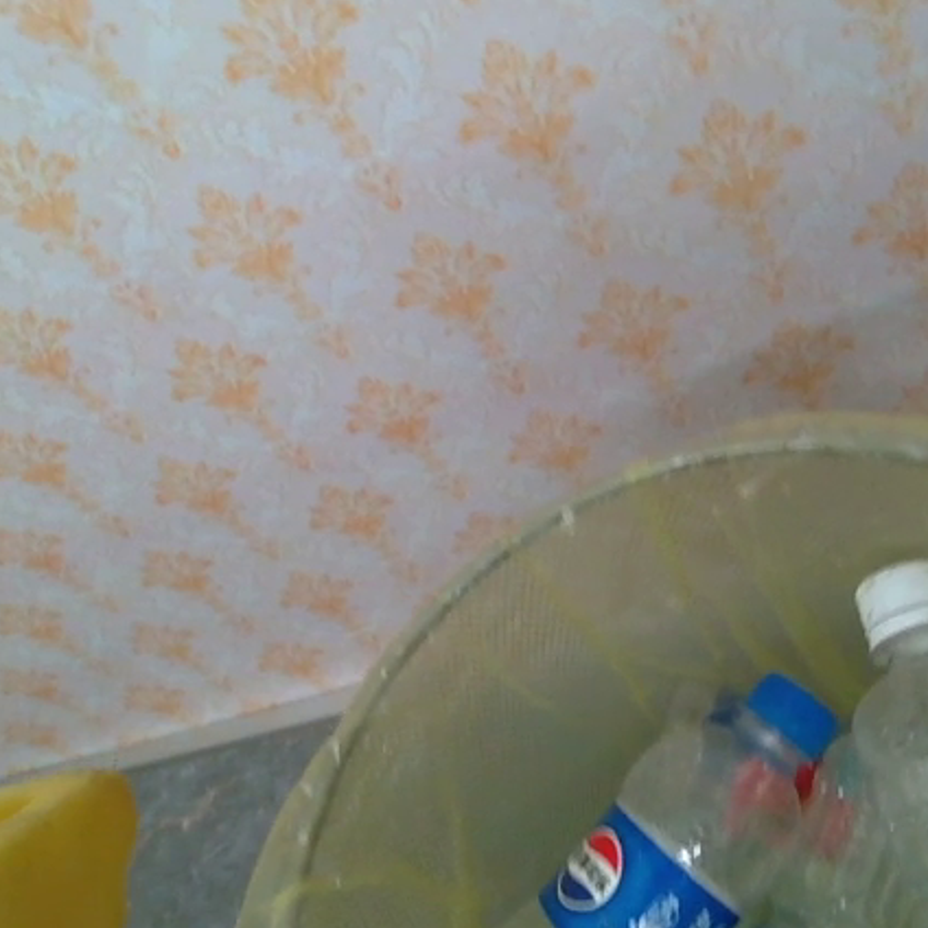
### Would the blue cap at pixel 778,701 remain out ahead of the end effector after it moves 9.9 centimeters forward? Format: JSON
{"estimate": true}

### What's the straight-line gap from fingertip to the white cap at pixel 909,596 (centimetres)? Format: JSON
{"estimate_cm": 21.3}

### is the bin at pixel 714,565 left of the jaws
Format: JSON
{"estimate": false}

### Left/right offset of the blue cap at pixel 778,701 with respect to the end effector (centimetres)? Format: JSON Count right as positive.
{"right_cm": 7.4}

